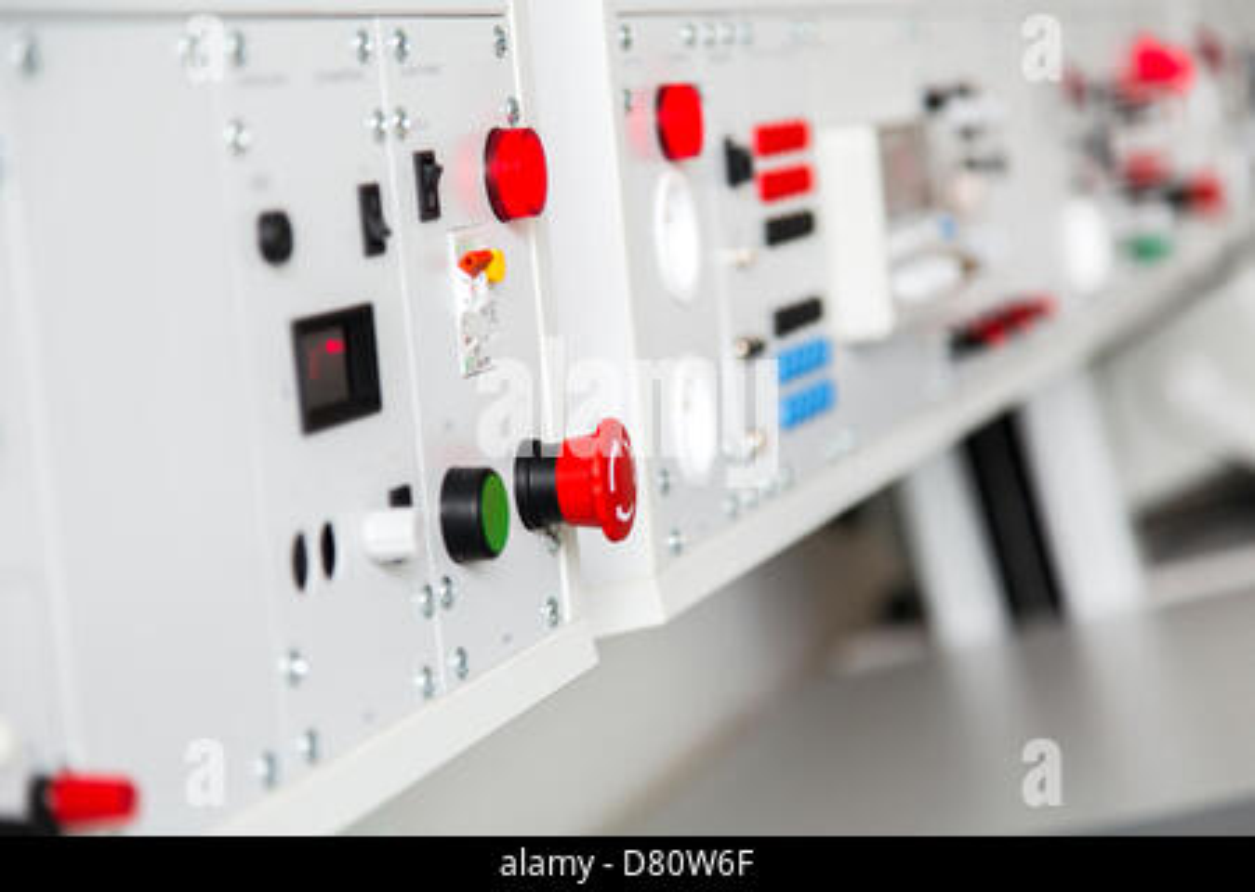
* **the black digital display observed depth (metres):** 0.98
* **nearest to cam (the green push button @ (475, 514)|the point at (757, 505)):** green push button @ (475, 514)
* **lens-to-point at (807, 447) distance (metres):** 1.41
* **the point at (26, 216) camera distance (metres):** 0.84
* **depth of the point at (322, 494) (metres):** 0.97
